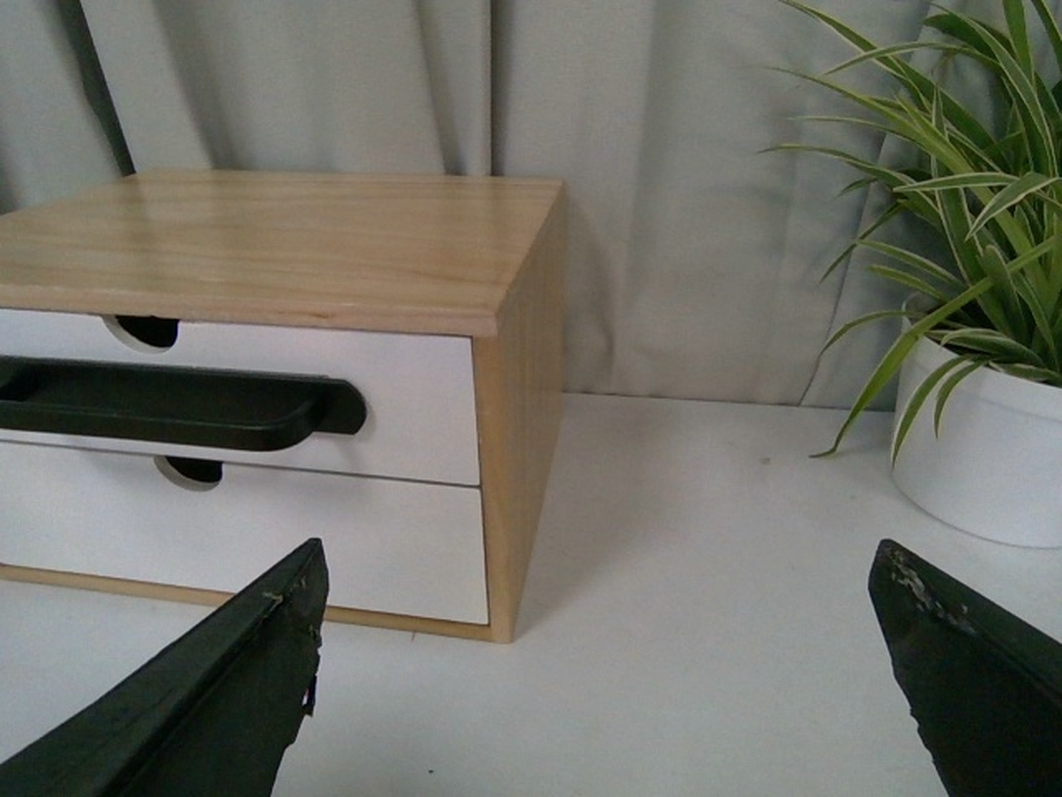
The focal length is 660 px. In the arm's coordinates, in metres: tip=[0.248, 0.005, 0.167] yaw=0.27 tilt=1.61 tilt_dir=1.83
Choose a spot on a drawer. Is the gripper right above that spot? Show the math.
Drawer: pixel (415, 391)
Spot straight below the gripper: below the picture
Error right in the picture: about -0.061 m
Error up in the picture: about 0.190 m
Picture right, in the arm's axes = (cos(yaw), sin(yaw)) = (cos(0.27), sin(0.27)) = (0.964, 0.267)
Picture up, in the arm's axes = (-sin(yaw), cos(yaw)) = (-0.267, 0.964)
Move = error right * picture right + error up * picture up = -0.061 * (0.964, 0.267) + 0.190 * (-0.267, 0.964) = (-0.110, 0.167) m
Target = tip + move = (0.248, 0.005) + (-0.110, 0.167) = (0.138, 0.172) m
Distance to move = sqrt((-0.110)^2 + 0.167^2) = 0.200 m
Lined up (within 0.02 m)? 0.200 >= 0.02, so no
